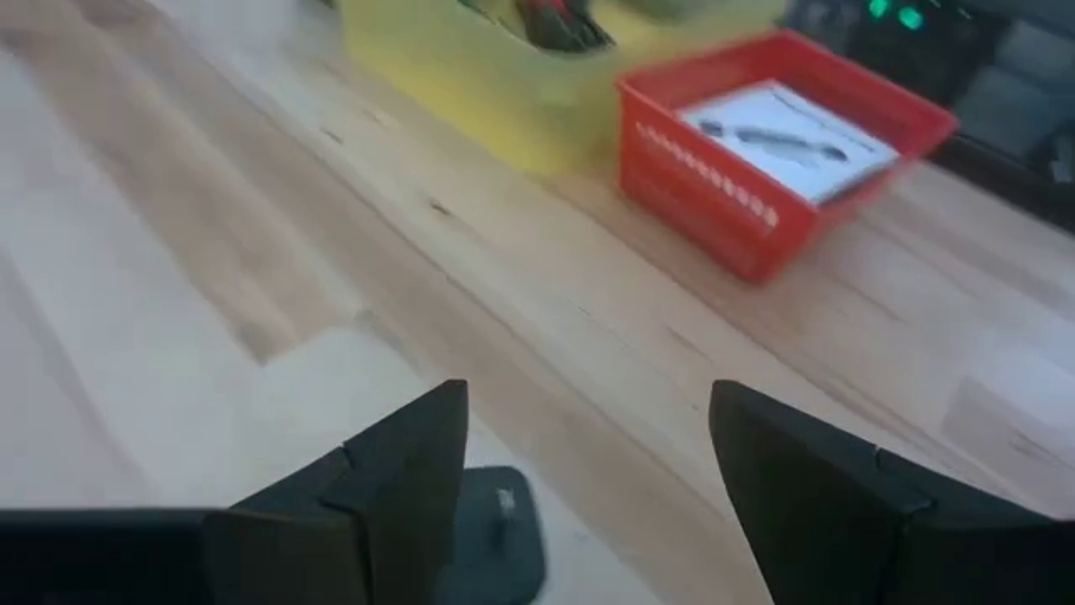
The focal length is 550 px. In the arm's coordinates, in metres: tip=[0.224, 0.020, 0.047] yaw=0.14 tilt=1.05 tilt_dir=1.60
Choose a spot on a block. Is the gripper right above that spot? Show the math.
Block: at (498, 528)
Where the gripper would land: (528, 520)
Offset right in the image ≈ -0.014 m
Offset up in the image ≈ -0.016 m
Image right, in the arm's axes = (cos(yaw), sin(yaw)) = (cos(0.14), sin(0.14)) = (0.990, 0.140)
Image up, in the arm's axes = (-sin(yaw), cos(yaw)) = (-0.140, 0.990)
Move = offset right * image right + offset up * image up = -0.014 * (0.990, 0.140) + (-0.016) * (-0.140, 0.990) = (-0.012, -0.018) m
Goal = tip + move = (0.224, 0.020) + (-0.012, -0.018) = (0.212, 0.002) m
Length of the move = sqrt((-0.012)^2 + (-0.018)^2) = 0.022 m
Lined up (within 0.02 m)? 0.022 >= 0.02, so no
